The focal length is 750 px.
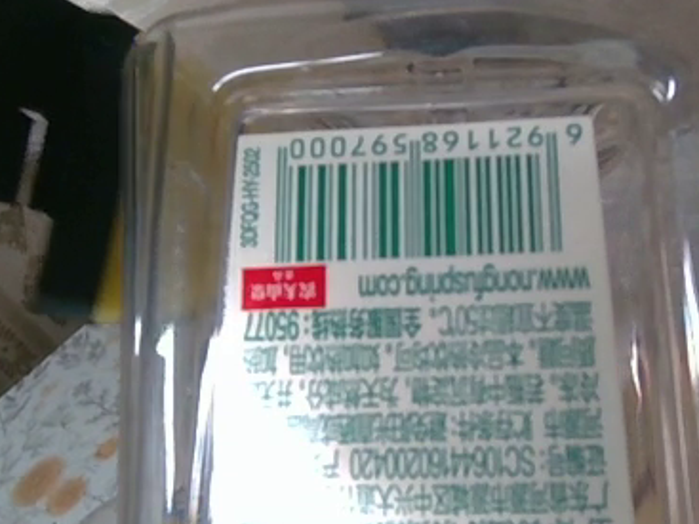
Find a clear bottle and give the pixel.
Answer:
(433, 351)

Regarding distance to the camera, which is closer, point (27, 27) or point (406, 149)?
point (406, 149)

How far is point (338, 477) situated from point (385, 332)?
0.038 feet

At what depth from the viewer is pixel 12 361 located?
71.8cm

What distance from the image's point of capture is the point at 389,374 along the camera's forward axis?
57 mm

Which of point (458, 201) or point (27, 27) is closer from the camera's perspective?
point (458, 201)

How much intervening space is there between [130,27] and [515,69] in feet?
0.39

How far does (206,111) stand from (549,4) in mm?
30

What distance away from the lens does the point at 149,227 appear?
0.06 meters

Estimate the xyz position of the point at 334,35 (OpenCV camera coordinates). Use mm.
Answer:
(-1, -19, 66)

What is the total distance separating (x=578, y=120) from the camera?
0.193ft

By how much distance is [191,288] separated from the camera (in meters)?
0.06

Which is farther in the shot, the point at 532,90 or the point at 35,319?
the point at 35,319

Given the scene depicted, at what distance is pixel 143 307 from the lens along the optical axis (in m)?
0.06

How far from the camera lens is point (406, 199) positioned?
6.0cm

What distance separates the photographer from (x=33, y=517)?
502 mm

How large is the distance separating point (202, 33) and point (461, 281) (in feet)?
0.10

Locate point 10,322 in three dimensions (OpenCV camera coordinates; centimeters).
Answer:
(-30.1, 5.6, 71.3)
